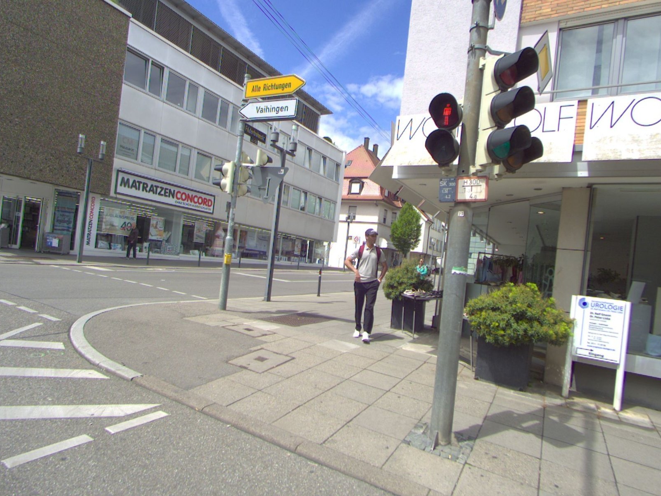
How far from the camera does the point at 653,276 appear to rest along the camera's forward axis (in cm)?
670

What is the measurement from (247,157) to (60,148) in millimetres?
12472

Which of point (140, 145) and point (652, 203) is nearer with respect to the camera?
point (652, 203)

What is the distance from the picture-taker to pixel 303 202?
107 ft

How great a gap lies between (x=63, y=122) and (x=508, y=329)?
18.3 m

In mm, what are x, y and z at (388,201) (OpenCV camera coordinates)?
(6561, -5132, 46966)

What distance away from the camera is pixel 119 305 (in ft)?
25.4

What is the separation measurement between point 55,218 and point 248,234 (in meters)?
13.1

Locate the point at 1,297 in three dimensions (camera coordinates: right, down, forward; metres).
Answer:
(-5.89, 0.85, 7.08)

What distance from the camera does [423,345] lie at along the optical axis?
6.94 metres

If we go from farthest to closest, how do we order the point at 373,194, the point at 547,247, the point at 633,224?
the point at 373,194 > the point at 547,247 > the point at 633,224

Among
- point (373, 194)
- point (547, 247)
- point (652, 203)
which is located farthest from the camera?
point (373, 194)

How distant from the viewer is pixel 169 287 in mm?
11464

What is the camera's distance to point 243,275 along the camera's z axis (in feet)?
61.2

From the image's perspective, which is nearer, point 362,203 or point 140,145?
point 140,145

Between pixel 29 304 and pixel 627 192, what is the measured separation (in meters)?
9.15

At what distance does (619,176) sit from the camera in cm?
479

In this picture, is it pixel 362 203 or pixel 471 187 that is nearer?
pixel 471 187

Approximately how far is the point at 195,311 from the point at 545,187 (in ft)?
19.9

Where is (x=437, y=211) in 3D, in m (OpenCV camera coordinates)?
(2.47, -0.81, 9.53)

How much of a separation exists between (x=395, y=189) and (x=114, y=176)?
16.1 metres

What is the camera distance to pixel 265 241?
30913mm

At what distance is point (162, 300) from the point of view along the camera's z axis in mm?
9003
